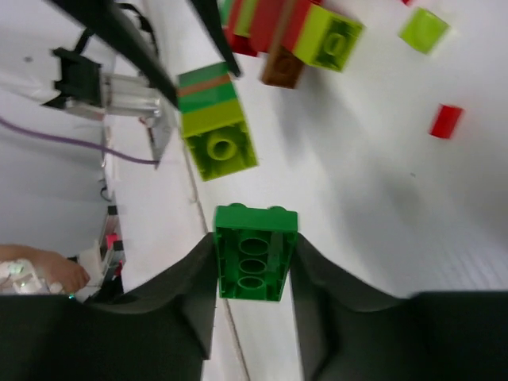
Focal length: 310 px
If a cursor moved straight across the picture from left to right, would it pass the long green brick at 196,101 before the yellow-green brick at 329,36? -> yes
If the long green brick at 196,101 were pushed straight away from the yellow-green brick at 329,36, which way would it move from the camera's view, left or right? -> left
